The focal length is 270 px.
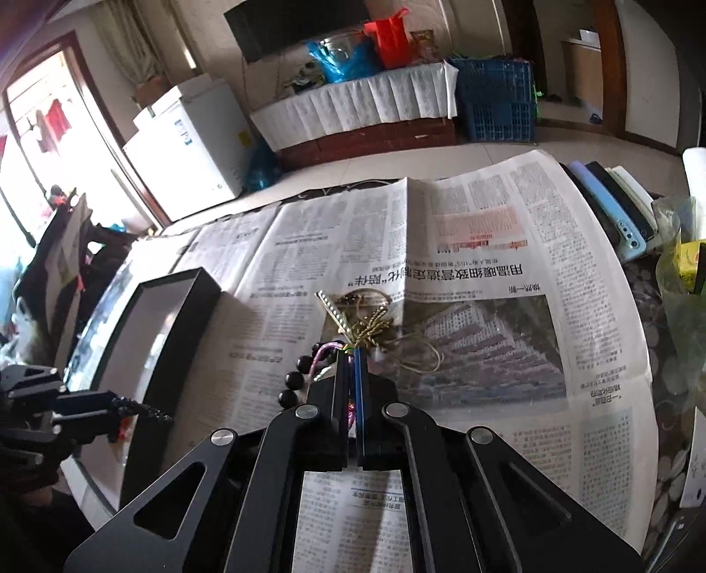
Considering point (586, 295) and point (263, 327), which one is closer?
point (586, 295)

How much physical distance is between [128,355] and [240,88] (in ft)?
6.755

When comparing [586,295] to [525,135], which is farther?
[525,135]

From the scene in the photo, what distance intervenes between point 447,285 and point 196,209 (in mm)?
2087

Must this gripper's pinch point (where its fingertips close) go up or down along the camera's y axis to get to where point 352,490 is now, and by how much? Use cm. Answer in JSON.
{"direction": "down", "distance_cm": 8.4}

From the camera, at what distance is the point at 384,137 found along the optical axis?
53.38 inches

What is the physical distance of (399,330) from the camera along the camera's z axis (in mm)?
194

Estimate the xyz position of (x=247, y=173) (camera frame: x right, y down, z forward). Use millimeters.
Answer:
(-742, -833, 1683)

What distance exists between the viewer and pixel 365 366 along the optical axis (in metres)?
0.105

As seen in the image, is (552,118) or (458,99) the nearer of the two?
(458,99)

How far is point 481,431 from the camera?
0.066m

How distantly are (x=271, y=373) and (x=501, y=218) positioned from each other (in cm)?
25.5

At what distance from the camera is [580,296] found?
0.154 meters

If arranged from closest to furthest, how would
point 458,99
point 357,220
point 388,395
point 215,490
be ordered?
point 215,490 < point 388,395 < point 357,220 < point 458,99

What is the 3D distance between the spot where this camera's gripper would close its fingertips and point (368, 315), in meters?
0.089

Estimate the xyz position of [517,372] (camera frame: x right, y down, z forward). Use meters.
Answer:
(0.108, 0.053, 0.149)

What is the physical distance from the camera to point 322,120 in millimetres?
1336

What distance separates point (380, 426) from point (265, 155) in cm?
195.3

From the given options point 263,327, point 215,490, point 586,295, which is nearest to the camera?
point 215,490

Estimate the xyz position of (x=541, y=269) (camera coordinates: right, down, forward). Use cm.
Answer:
(15.7, -1.9, 18.7)

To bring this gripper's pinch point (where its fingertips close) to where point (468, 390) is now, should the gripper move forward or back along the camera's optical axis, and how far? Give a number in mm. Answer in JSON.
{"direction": "forward", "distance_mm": 25}

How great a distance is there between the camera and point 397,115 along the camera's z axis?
1.227 metres

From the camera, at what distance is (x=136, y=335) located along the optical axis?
302mm

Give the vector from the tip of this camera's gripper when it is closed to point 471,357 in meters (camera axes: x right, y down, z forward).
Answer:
(0.079, 0.008, 0.039)

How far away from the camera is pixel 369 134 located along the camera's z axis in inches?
53.53

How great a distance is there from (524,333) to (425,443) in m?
0.144

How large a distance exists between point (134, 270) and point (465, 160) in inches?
55.62
